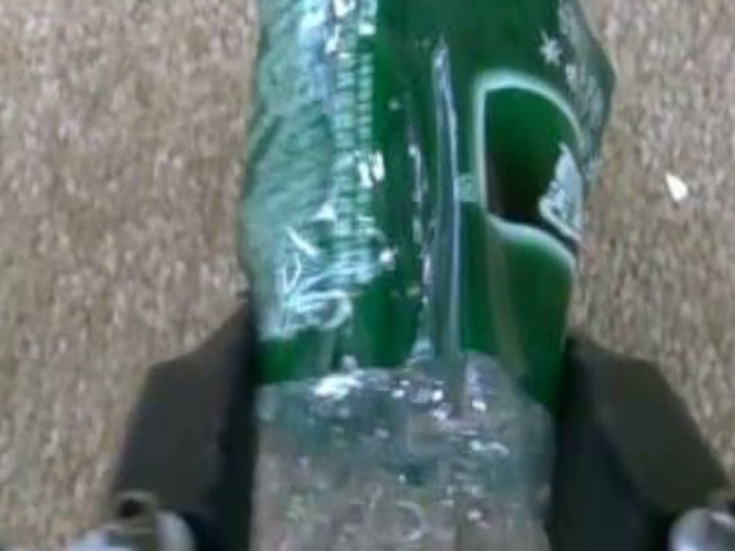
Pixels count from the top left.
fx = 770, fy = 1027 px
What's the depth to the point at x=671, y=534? 8.7 cm
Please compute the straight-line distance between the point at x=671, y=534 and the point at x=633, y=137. 10.0 cm
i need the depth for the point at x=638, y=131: 17.3 cm
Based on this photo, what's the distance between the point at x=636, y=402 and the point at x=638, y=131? 8.1 cm
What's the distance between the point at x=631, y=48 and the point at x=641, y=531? 11.2 cm
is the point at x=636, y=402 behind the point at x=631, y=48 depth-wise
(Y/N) N
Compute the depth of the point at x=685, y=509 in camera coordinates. 8.8 cm
